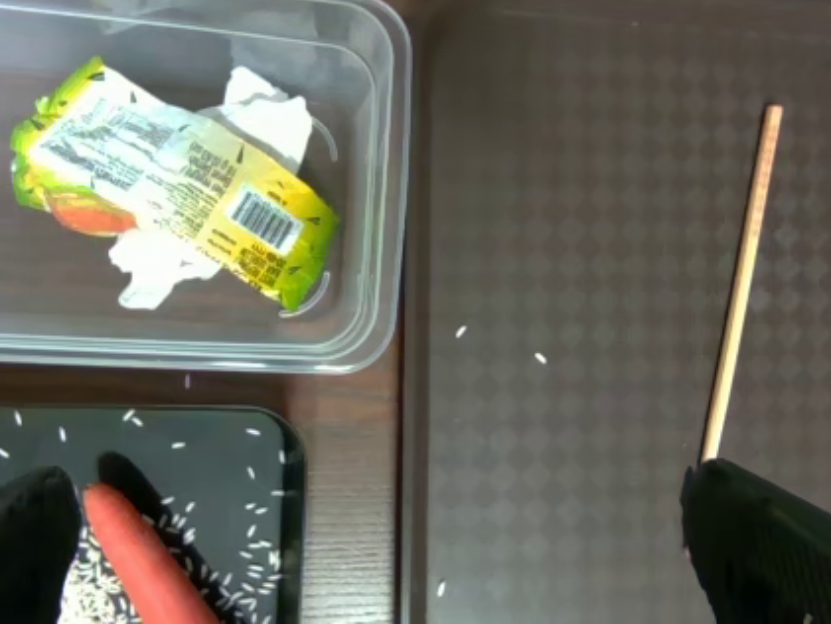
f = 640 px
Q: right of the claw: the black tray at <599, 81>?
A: Yes
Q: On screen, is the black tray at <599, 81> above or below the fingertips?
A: In the picture, the black tray at <599, 81> is above the fingertips.
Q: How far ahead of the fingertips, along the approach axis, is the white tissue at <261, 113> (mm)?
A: 217 millimetres forward.
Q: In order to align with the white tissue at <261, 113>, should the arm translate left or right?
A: That's left.
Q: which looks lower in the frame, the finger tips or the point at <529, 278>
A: In the frame, the finger tips appear lower than the point at <529, 278>.
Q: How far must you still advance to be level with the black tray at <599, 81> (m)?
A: Close to 0.277 metres.
